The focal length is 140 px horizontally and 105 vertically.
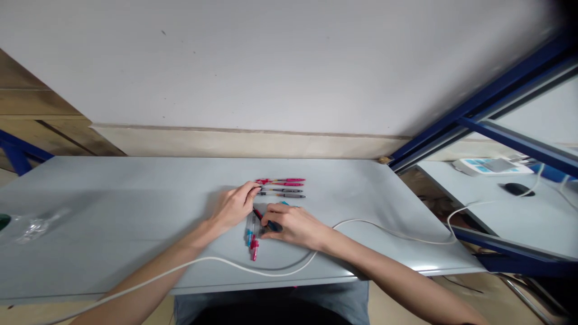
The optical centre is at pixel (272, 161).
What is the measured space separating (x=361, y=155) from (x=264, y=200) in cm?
39.2

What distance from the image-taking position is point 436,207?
3.277ft

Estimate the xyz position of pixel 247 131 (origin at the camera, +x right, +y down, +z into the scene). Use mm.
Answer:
(-71, -117, 415)

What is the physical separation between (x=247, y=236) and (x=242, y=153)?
310mm

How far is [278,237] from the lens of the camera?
0.273 meters

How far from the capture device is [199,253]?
0.842ft

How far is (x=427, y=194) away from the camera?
927mm

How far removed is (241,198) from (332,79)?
0.963 meters

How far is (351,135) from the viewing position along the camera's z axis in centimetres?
43.9

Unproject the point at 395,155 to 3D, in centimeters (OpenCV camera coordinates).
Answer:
(42.6, -2.8, 49.6)

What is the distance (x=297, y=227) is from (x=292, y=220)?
17 mm

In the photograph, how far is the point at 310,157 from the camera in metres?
0.503

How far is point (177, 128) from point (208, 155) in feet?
0.477

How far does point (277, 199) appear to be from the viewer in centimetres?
37.5

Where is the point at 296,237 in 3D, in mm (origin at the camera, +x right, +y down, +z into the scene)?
(42, 176, 252)

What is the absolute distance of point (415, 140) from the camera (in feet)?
1.439

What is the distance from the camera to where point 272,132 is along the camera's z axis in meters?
0.419
